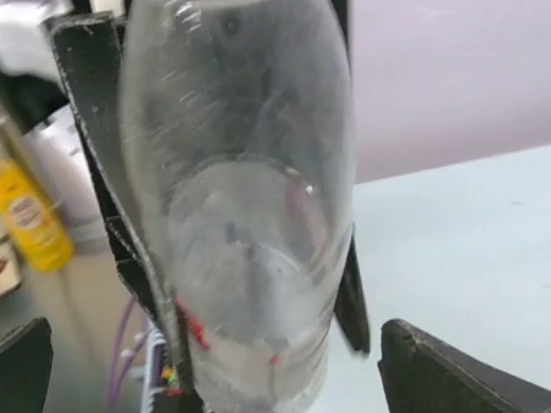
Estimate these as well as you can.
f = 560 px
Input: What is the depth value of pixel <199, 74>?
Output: 119 millimeters
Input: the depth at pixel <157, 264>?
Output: 157 millimeters
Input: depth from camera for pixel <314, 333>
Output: 158 millimeters
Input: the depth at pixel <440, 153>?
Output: 891 millimeters
